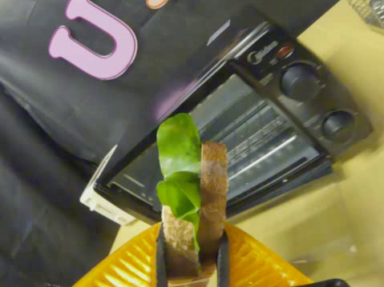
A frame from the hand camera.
Of the spot at pixel (x=64, y=150) and the spot at pixel (x=320, y=27), the lower depth value goes to the spot at pixel (x=320, y=27).
Straight-line distance, the spot at pixel (x=153, y=209) to the spot at pixel (x=228, y=13): 59.2 cm.
The estimated depth of the spot at pixel (x=358, y=17) from the camera is 44.4 cm.
From the camera's viewpoint, the farther of the spot at pixel (x=7, y=29) and the spot at pixel (x=228, y=13) is the spot at pixel (x=7, y=29).
The actual distance between the spot at pixel (x=7, y=29) and the spot at pixel (x=58, y=158) is close to 64.7 cm.
The camera sees the spot at pixel (x=153, y=209) at a depth of 37.2 cm.
The scene depth at the spot at pixel (x=58, y=158) is 99.3 cm.
